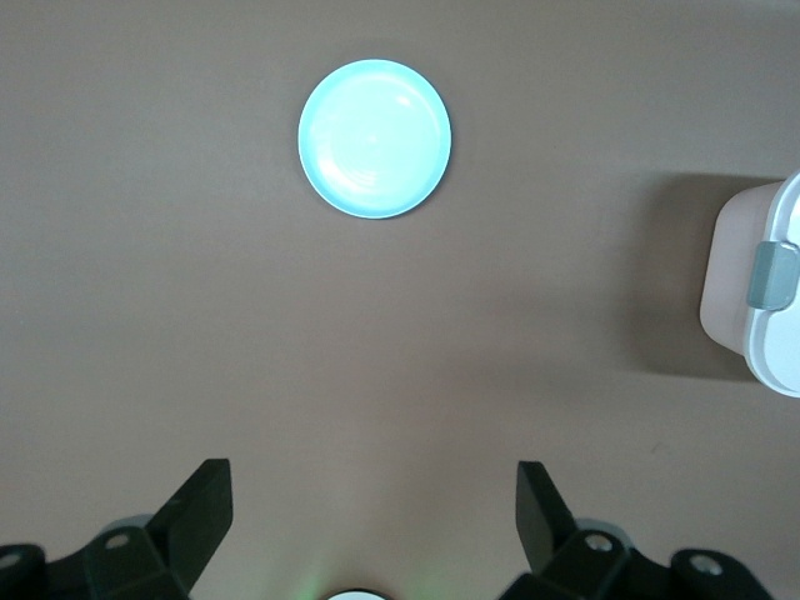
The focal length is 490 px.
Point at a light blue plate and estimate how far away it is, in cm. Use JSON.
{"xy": [373, 136], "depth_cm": 59.6}
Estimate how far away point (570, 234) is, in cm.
61.3
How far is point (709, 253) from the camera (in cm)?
60.9
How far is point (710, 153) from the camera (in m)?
0.590
